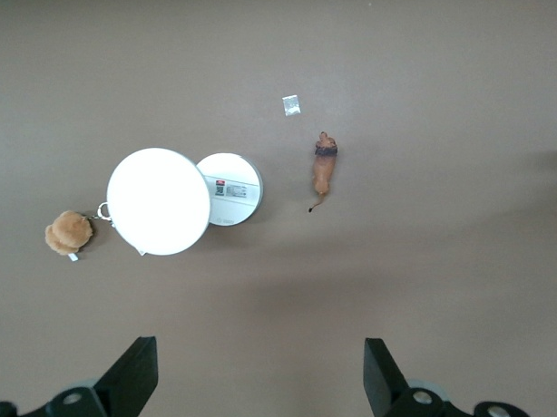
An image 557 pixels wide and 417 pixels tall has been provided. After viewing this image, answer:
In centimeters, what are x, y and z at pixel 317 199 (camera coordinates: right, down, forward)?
(6.4, -1.4, 58.7)

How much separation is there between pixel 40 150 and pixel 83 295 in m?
0.268

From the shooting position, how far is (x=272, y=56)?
562 millimetres

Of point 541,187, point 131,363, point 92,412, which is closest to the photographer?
point 92,412

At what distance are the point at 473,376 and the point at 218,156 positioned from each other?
0.579 meters

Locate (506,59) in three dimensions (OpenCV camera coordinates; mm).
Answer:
(350, -229, 533)

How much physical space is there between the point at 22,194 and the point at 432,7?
75.4 centimetres

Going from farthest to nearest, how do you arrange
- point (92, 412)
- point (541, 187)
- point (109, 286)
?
point (109, 286), point (541, 187), point (92, 412)

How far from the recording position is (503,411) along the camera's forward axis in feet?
0.303

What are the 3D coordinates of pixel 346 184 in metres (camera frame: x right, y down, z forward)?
(0.113, -0.040, 0.579)

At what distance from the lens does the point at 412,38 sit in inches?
21.28

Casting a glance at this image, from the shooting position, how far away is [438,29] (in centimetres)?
53.5

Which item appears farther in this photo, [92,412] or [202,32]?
[202,32]

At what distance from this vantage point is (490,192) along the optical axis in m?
0.560

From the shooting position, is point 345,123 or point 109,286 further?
point 109,286

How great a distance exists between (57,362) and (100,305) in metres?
0.152

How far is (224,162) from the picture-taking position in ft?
1.841

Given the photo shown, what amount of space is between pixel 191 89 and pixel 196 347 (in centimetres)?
45.5

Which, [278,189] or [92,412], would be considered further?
[278,189]

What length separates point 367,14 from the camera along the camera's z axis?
54.1 centimetres

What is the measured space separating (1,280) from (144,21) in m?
0.538

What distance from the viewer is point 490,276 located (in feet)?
1.894

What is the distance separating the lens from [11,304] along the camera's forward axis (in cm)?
66.2
